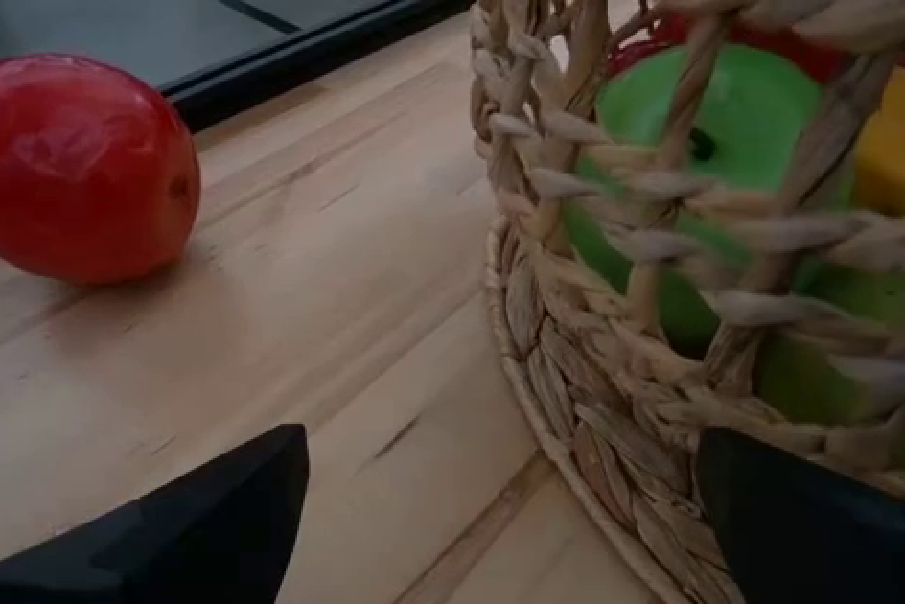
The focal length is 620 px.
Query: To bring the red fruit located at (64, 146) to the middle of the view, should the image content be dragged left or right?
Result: right
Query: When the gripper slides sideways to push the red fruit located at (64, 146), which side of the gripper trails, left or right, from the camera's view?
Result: right
